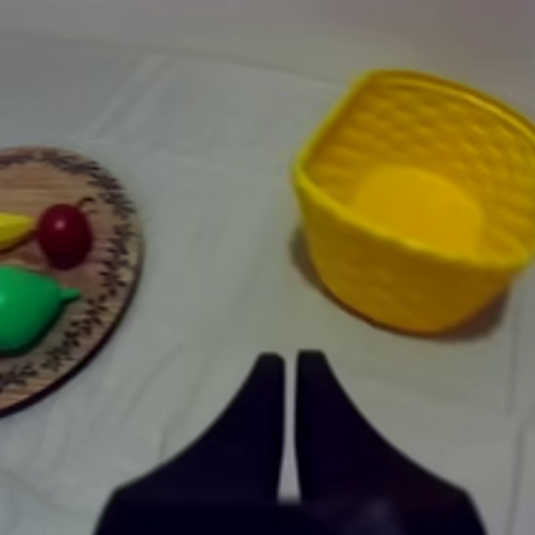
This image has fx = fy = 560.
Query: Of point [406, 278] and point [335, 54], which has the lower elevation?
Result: point [335, 54]
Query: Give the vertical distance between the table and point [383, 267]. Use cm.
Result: approx. 7.5 cm
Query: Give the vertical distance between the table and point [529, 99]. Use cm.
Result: approx. 4.8 cm
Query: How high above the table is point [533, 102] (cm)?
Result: approx. 4.5 cm
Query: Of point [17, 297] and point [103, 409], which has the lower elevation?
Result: point [103, 409]
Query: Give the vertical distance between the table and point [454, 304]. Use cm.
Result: approx. 5.2 cm
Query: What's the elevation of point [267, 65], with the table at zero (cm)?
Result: approx. 0.0 cm
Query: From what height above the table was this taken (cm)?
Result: approx. 35.3 cm
